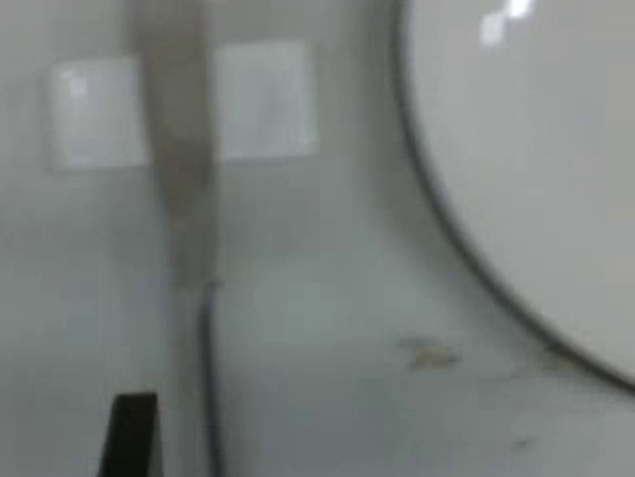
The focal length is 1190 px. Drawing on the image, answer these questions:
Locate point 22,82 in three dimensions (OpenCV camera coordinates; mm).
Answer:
(-86, -46, 348)

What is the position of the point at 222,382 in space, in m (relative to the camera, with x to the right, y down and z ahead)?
(-0.027, 0.042, 0.342)

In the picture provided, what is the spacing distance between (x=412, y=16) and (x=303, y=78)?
3.2 centimetres

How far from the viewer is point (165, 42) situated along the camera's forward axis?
33.7 cm

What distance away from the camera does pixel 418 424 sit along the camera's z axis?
335 mm

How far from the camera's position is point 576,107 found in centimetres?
31.8

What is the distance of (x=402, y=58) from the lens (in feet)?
1.04

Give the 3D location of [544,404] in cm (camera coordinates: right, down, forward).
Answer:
(6.1, 4.5, 32.9)

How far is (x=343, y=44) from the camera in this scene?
0.33m

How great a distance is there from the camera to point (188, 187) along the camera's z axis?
336mm

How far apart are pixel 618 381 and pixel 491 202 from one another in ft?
0.19

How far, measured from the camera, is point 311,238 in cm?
33.4

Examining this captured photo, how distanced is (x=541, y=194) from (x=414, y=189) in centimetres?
3.4

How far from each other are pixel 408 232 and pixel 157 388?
3.40 inches

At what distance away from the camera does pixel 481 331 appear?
0.33 m

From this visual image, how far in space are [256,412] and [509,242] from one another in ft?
0.28

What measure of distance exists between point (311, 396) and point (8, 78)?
129 mm

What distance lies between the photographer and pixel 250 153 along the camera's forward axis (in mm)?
321
